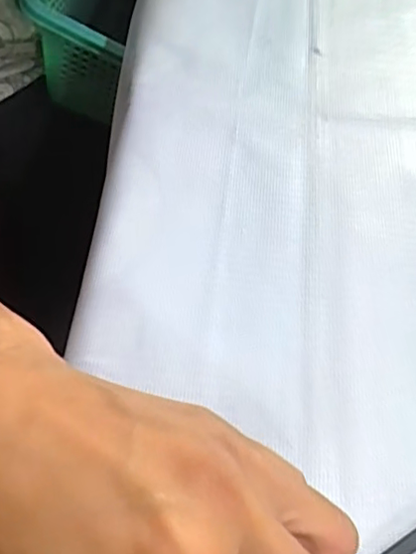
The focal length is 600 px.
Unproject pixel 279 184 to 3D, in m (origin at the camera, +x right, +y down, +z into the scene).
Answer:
(0.033, -0.043, 0.276)

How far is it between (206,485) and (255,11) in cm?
30.0

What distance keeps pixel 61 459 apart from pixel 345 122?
0.746 feet

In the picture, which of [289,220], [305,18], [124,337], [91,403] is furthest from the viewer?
[305,18]

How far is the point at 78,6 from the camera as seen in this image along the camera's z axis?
0.556 meters

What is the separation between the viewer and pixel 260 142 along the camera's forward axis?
0.289 meters

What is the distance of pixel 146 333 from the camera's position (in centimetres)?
22.8

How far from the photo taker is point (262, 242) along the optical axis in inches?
10.11

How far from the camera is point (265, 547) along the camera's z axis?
0.140 m

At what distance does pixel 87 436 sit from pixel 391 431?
0.115 meters

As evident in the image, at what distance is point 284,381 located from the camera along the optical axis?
0.724ft

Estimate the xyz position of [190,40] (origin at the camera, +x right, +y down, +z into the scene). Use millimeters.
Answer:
(-10, -133, 336)

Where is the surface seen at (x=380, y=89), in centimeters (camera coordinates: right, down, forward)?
(9.2, -9.9, 31.9)

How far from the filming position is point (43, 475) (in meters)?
0.139

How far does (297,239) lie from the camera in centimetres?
25.8

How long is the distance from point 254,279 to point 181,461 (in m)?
0.113

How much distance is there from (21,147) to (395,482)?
439 millimetres

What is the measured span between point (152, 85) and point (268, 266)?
0.122 m

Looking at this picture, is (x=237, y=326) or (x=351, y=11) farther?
(x=351, y=11)

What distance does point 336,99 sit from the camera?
0.312 m

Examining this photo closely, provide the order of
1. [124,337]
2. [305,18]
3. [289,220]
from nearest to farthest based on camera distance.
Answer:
[124,337] < [289,220] < [305,18]

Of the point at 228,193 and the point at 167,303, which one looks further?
the point at 228,193

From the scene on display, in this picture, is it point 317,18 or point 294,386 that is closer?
point 294,386
